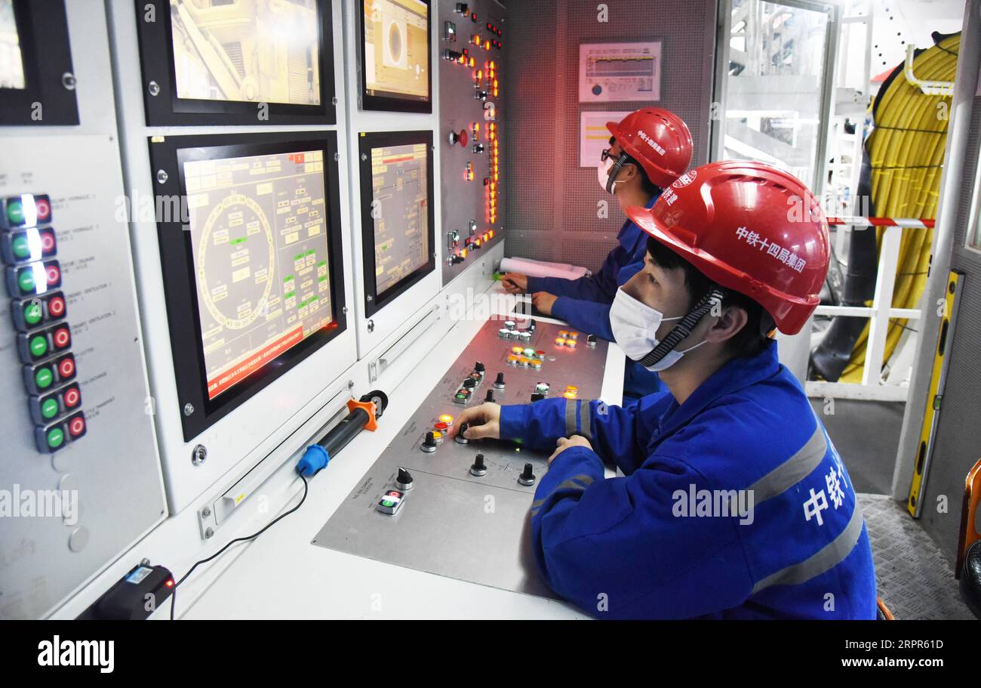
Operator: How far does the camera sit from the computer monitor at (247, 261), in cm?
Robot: around 122.2 centimetres
